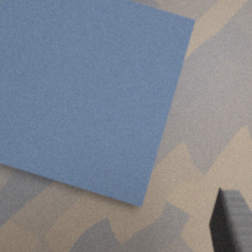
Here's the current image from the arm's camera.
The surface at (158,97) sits 150 millimetres from the camera.
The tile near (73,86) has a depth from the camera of 149 millimetres.
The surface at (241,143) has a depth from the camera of 153 millimetres.
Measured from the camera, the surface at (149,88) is 150 millimetres away.
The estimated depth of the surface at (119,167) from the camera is 144 millimetres.
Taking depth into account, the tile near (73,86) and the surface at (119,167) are 38 millimetres apart.
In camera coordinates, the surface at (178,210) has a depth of 148 millimetres.
